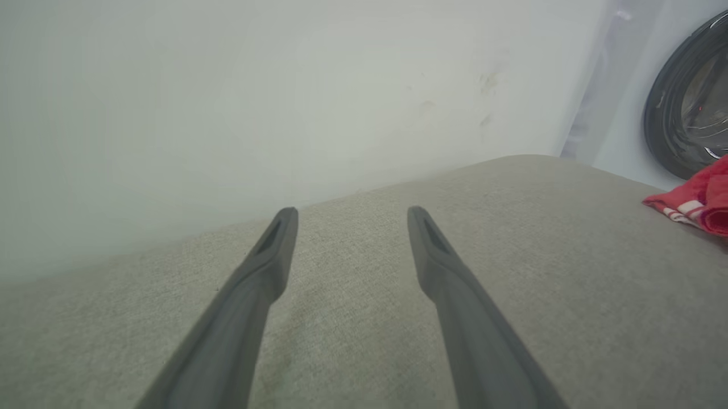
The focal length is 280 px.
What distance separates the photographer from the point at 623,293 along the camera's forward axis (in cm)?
18.7

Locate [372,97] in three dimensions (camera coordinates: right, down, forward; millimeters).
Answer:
(16, -149, 426)

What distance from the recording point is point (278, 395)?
0.123 metres

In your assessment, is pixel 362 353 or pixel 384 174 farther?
pixel 384 174

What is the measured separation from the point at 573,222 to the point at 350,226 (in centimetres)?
22.5

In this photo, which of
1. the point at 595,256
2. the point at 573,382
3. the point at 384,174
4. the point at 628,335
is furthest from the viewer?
the point at 384,174

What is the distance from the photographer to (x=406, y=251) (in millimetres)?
223

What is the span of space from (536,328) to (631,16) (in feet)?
2.574

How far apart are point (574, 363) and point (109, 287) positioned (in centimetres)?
28.9

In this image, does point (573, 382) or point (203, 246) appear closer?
point (573, 382)

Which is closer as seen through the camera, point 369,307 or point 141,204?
point 369,307

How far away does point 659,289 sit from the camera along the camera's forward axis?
0.632 feet

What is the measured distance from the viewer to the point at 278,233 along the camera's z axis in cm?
8.9

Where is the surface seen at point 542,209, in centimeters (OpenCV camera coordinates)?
(19.6, 1.5, 29.9)

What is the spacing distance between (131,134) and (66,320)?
0.740ft

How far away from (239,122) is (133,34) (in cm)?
13.6

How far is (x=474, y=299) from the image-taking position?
0.222ft

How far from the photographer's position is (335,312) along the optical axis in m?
0.166

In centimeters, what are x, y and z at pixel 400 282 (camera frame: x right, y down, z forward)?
(2.6, 6.0, 19.1)

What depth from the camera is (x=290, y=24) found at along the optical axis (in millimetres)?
336

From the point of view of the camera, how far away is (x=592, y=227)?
0.268 m

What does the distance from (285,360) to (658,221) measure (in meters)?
0.402

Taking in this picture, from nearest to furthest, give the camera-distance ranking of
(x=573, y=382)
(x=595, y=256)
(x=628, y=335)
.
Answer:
(x=573, y=382) < (x=628, y=335) < (x=595, y=256)
